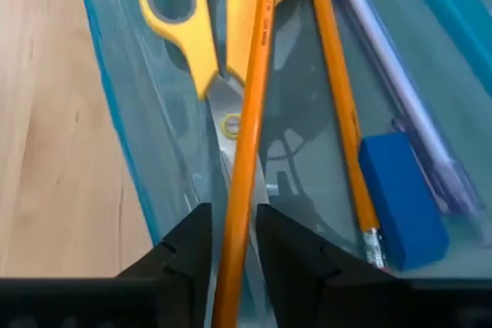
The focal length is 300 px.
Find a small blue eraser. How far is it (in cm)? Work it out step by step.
Location: (411, 223)
Endpoints: (384, 135), (423, 265)
Size in the image = √((423 − 384)² + (265 − 135)²) = 136 px
Physical size ≈ 4.7 cm
Depth = focal length × physical size ÷ size in the image = 300 × 4.7 ÷ 136 = 10.4 cm
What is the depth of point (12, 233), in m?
0.15
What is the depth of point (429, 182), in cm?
10.8
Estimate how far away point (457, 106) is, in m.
0.12
